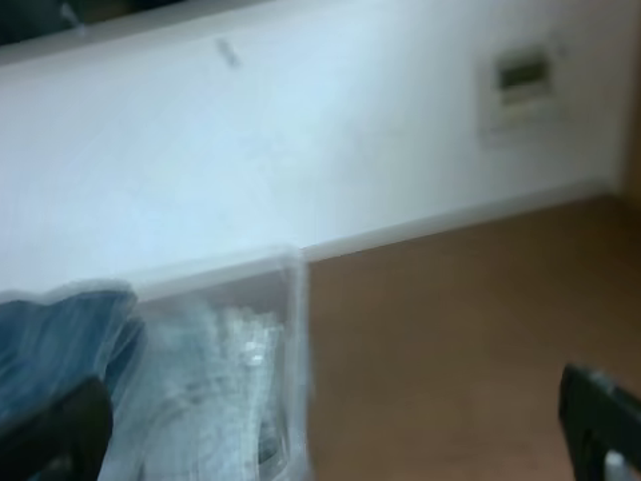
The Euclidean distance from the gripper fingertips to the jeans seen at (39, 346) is 0.428 m.
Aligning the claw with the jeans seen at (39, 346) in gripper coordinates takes 0.272 m left and 0.199 m down.
